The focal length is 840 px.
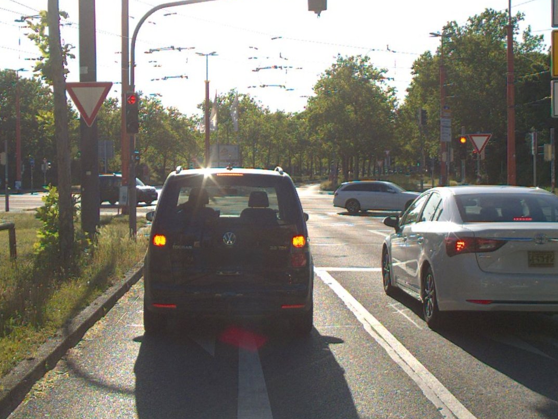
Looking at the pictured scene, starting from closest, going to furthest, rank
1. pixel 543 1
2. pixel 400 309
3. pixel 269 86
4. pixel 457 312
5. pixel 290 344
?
pixel 290 344 → pixel 457 312 → pixel 400 309 → pixel 543 1 → pixel 269 86

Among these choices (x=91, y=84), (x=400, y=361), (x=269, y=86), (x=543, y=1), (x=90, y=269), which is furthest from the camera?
(x=269, y=86)

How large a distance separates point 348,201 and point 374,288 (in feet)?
94.5

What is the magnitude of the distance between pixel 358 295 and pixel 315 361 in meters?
3.99

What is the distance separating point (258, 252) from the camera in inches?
318

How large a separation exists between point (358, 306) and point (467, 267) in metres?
2.37

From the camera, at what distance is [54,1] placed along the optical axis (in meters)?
12.0

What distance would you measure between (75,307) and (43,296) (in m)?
0.46

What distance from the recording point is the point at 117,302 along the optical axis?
10250mm

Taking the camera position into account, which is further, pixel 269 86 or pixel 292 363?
pixel 269 86

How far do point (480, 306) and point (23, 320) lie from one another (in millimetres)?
4396

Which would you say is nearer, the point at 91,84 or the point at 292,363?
the point at 292,363

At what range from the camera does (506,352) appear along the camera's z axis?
25.7ft

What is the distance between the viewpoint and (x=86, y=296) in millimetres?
9850

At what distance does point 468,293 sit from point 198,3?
10988mm

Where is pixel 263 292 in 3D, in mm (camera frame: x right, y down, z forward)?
(-143, 748, 7977)

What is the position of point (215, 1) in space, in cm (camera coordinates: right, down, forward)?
(-134, -417, 1754)

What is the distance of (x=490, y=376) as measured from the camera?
6810 mm

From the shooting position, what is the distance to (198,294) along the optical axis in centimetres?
790

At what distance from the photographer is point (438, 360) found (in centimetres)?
738

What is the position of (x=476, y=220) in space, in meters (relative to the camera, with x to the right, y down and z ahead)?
(2.03, 0.10, 8.75)

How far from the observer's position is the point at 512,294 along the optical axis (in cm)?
826

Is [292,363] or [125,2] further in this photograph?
[125,2]
